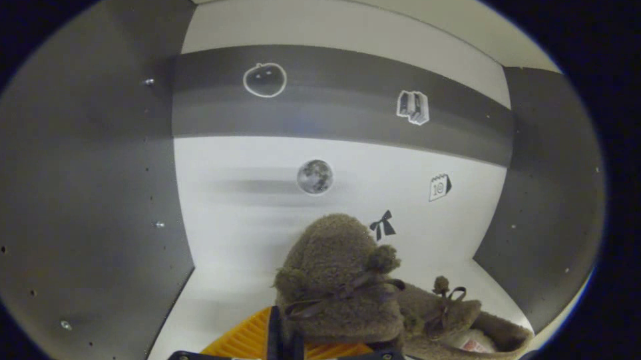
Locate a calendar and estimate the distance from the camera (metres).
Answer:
[439, 187], 0.258 metres

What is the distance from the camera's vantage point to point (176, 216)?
0.200 m

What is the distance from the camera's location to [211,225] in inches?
9.22

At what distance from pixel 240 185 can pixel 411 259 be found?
279 millimetres

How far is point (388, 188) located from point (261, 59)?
21.9 cm

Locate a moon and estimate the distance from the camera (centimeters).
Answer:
(315, 176), 23.3 centimeters

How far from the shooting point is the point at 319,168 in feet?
0.758

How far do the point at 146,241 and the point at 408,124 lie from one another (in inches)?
12.20

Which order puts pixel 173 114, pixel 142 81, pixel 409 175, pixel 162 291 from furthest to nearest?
pixel 409 175, pixel 173 114, pixel 162 291, pixel 142 81

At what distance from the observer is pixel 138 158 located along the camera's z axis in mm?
129

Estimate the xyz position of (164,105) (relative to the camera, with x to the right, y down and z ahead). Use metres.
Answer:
(-0.151, -0.092, 0.158)

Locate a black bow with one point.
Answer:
(386,225)

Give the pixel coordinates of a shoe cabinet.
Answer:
[76, 224]

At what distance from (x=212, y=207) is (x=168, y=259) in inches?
3.53

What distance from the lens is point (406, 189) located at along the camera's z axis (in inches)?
9.96

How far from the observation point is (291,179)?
230 millimetres

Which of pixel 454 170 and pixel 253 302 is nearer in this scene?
pixel 253 302

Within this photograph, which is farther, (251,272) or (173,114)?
(251,272)

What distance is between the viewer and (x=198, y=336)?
0.140 m

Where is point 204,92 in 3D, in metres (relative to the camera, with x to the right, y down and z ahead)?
(-0.120, -0.114, 0.189)

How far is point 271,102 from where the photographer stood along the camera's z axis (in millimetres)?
203
